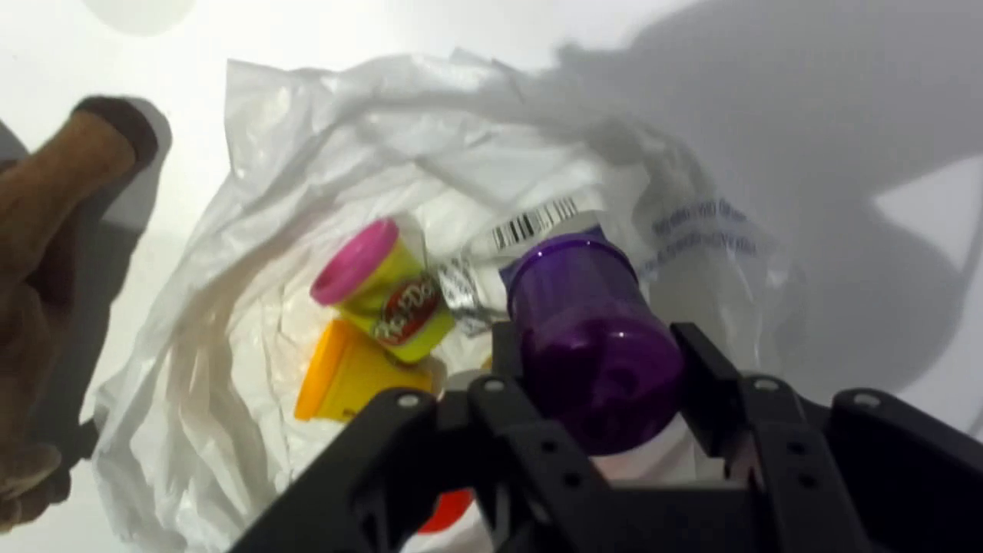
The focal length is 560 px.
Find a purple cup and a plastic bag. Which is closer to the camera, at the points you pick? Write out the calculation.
Purple cup: pixel (587, 362), depth ≈ 14.7 cm
Plastic bag: pixel (431, 115), depth ≈ 21.9 cm
Comparison: 14.7 < 21.9
Closer: purple cup
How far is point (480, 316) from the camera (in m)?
0.255
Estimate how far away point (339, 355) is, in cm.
25.9
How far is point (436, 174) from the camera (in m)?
0.258
